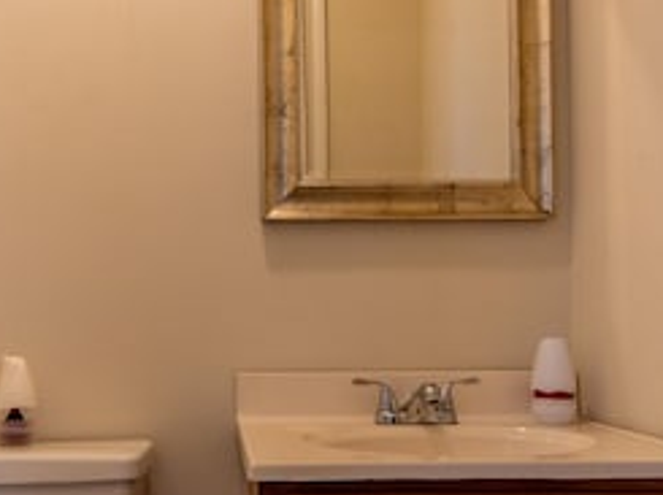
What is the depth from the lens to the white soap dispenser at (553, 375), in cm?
142.5
